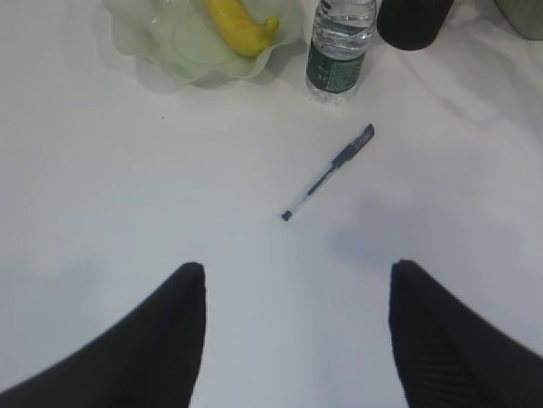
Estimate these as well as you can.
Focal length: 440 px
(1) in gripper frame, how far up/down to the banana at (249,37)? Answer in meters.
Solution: Go 0.039m up.
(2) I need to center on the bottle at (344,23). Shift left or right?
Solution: right
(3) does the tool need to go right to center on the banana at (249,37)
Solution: no
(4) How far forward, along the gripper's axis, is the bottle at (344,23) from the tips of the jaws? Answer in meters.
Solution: Looks like 0.336m.
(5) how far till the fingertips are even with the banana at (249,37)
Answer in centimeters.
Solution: 41.0cm from the fingertips.
